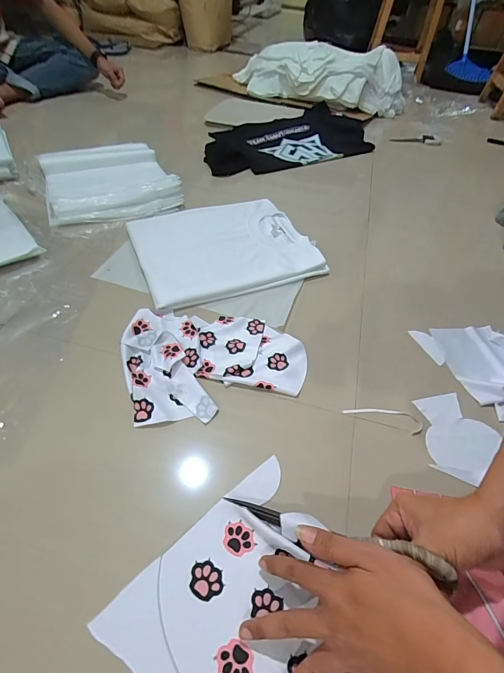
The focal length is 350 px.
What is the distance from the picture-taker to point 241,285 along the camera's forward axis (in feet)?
2.240

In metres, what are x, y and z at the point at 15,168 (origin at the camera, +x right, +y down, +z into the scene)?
(-0.609, -0.432, 0.893)

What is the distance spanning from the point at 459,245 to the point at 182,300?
2.604 ft

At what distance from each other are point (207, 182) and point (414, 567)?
101.3cm

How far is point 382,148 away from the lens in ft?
4.174

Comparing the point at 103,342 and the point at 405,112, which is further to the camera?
the point at 405,112

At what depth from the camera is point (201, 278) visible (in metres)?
0.674

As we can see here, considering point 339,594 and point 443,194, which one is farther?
point 443,194

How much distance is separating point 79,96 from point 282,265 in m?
1.116

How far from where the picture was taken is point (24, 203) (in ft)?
2.650

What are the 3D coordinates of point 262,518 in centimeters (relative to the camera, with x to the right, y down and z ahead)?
(1.2, 21.5, 41.1)

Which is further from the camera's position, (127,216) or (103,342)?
(127,216)

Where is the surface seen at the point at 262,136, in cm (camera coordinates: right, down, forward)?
(3.5, -67.4, 116.7)

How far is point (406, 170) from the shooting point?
4.579 ft

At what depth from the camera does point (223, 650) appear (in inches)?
13.43

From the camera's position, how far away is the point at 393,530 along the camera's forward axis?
0.370 metres

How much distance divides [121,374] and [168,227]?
365 mm

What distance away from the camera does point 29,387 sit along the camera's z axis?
1.690ft

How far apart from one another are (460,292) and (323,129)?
33.66 inches

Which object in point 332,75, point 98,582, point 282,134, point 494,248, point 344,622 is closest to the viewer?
point 344,622

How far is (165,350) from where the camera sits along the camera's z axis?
56.5 centimetres

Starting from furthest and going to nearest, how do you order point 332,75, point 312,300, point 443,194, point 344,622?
1. point 443,194
2. point 332,75
3. point 312,300
4. point 344,622

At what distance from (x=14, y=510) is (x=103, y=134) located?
150.3 centimetres
